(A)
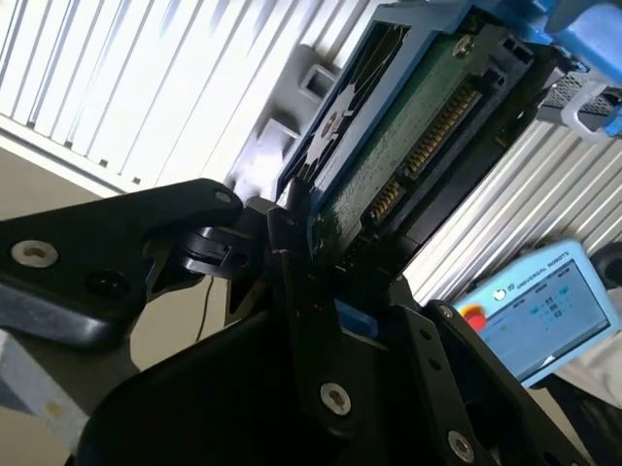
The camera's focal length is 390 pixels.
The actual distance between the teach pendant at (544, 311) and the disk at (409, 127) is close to 0.55 m.
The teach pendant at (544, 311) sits 0.54 m from the camera.
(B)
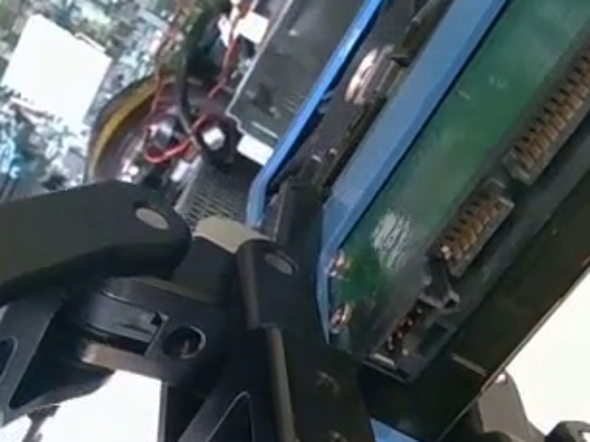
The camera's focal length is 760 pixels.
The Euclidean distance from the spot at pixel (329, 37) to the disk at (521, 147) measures 0.19 m.
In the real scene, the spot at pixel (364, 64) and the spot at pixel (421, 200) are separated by 0.06 m, point to point.
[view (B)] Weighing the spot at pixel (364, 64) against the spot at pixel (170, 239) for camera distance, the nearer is the spot at pixel (170, 239).
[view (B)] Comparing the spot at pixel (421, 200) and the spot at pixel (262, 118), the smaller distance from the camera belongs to the spot at pixel (421, 200).
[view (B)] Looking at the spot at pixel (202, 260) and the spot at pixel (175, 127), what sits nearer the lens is the spot at pixel (202, 260).
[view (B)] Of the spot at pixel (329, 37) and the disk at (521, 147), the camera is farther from the spot at pixel (329, 37).
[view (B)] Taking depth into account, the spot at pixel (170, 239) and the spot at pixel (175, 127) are 0.26 m apart.
